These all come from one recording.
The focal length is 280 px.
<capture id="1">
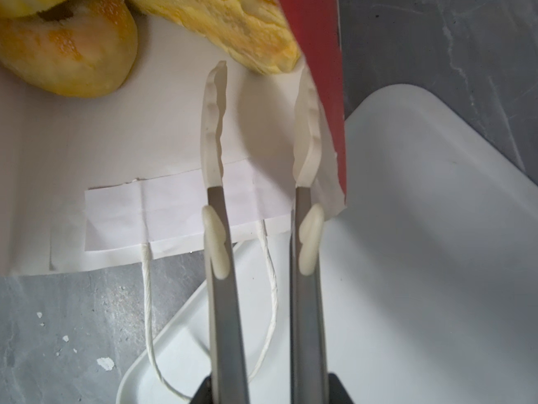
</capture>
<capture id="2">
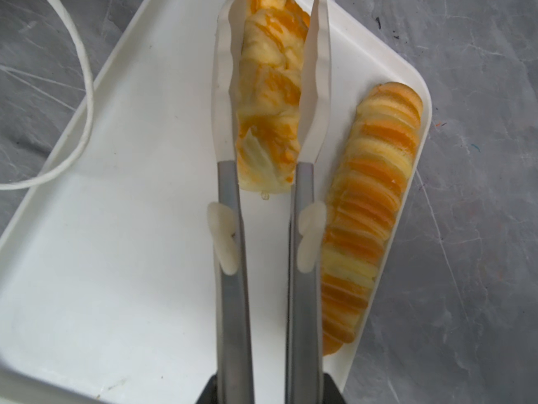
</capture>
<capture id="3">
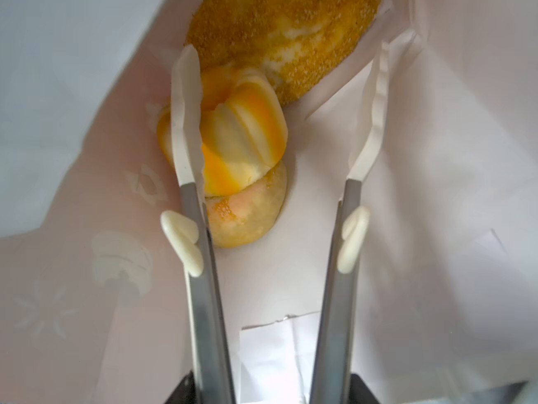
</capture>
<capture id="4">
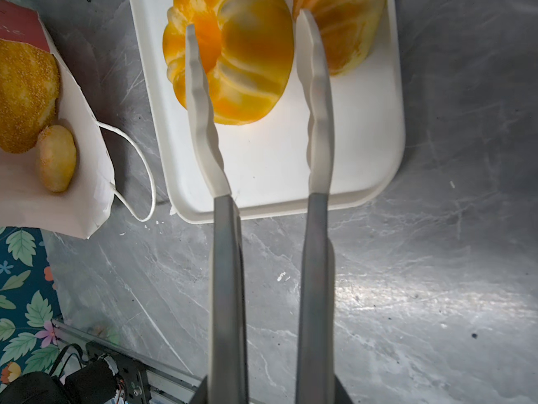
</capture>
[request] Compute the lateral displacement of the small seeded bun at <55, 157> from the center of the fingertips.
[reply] 281 millimeters left.
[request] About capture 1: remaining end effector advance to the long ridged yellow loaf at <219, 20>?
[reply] 135 millimeters.
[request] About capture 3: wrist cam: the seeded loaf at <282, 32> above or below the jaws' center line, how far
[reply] 112 millimeters up.
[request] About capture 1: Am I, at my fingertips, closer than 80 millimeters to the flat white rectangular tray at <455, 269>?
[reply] No.
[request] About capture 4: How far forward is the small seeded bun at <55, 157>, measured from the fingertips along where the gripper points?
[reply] 313 millimeters.
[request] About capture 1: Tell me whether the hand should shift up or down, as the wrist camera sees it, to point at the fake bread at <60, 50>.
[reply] Up.
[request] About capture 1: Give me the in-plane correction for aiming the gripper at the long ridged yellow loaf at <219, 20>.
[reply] 27 millimeters left; 117 millimeters up.
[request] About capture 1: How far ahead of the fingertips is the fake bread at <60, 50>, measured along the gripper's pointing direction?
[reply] 130 millimeters.
